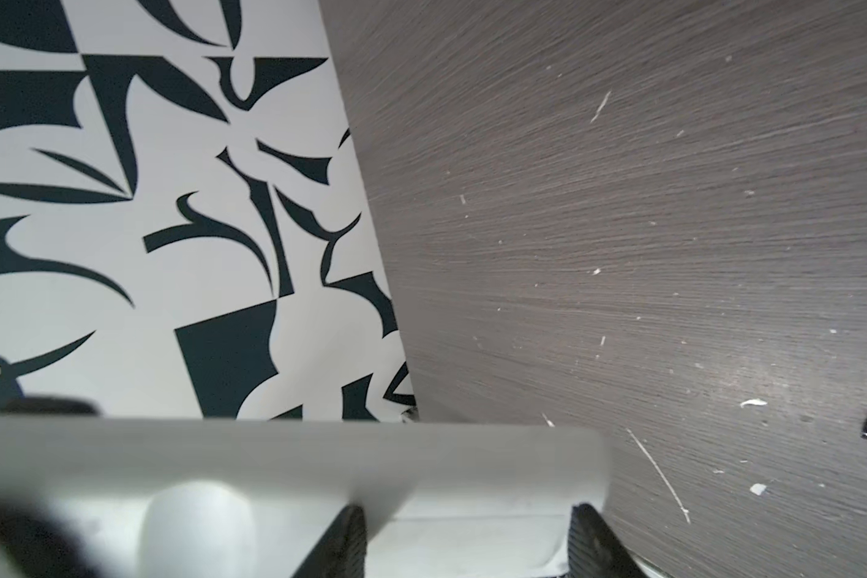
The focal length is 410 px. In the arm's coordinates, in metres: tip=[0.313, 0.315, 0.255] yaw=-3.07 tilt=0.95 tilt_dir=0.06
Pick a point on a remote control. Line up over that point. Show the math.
Remote control: pixel (258, 459)
Going straight down, the gripper lands at: (539, 470)
Offset right in the picture ≈ -0.028 m
Offset up in the picture ≈ 0.017 m
Picture right, in the arm's axes = (cos(yaw), sin(yaw)) = (cos(-3.07), sin(-3.07)) = (-0.997, -0.072)
Picture up, in the arm's axes = (-sin(yaw), cos(yaw)) = (0.072, -0.997)
Move = offset right * picture right + offset up * picture up = -0.028 * (-0.997, -0.072) + 0.017 * (0.072, -0.997) = (0.029, -0.015) m
New position = tip + move = (0.313, 0.315) + (0.029, -0.015) = (0.342, 0.300) m
Distance to move = sqrt(0.029^2 + (-0.015)^2) = 0.033 m
Lined up before the move (within 0.02 m)? 0.033 >= 0.02, so no
